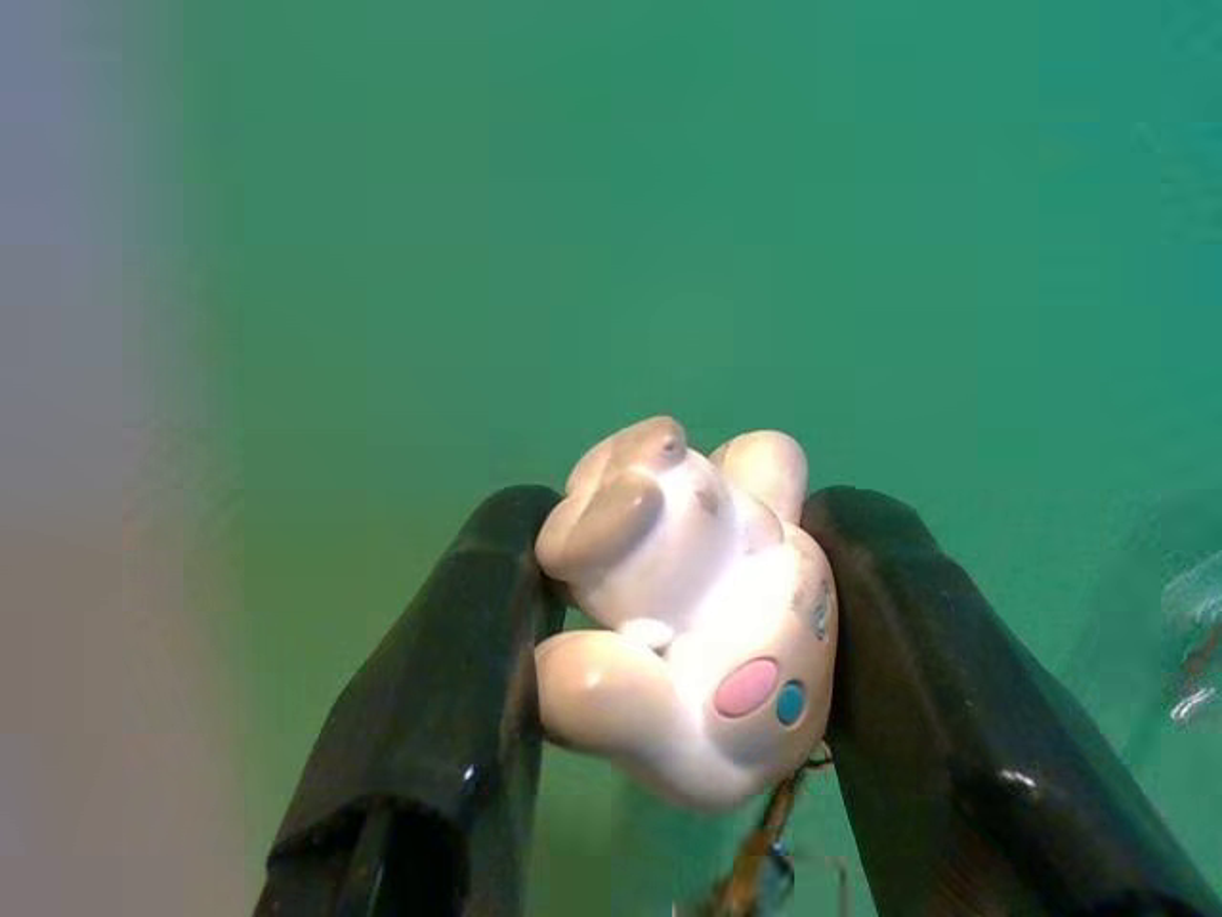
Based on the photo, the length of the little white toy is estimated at 36 mm.
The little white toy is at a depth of 76 mm.
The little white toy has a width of 25 mm.
